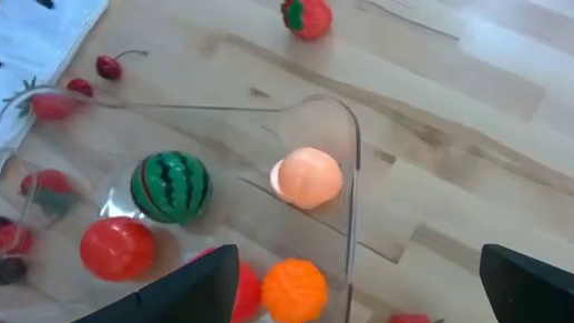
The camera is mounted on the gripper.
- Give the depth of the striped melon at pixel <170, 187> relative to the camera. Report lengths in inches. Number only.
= 11
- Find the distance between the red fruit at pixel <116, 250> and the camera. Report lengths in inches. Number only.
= 11
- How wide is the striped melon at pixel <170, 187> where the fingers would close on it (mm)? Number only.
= 61
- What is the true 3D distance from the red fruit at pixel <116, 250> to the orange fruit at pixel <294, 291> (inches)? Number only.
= 6
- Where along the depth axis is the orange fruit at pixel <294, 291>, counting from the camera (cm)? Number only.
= 27
